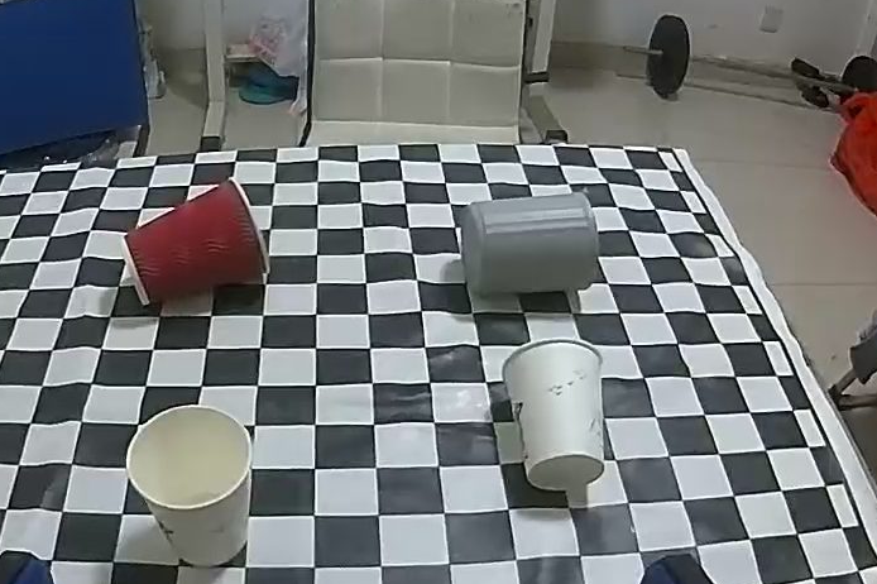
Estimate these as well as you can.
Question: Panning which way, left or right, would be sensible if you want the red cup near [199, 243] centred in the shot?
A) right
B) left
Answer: B

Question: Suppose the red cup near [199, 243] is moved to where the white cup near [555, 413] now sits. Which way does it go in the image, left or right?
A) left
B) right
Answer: B

